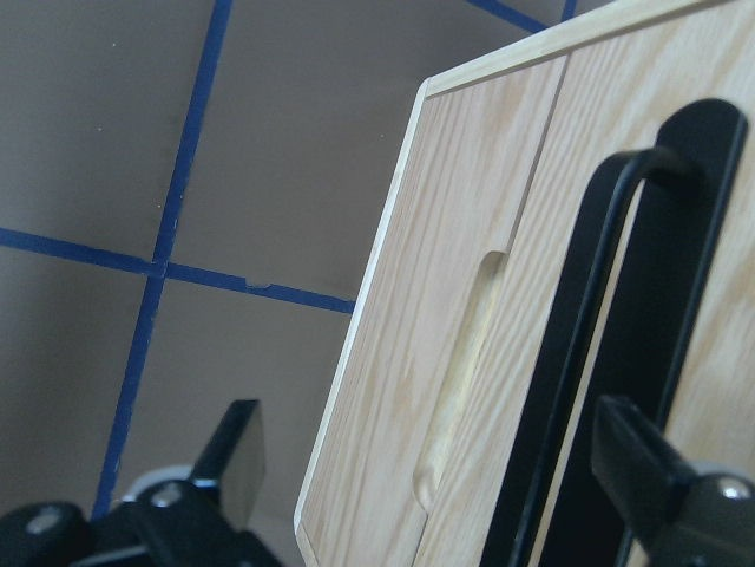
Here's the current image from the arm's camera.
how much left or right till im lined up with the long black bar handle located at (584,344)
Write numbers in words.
Right forty-three millimetres
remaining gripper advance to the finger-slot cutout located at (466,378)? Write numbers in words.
Ninety-nine millimetres
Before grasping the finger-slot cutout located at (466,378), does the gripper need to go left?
Nope
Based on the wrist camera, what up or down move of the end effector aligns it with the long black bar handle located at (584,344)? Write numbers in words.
Up twenty-two millimetres
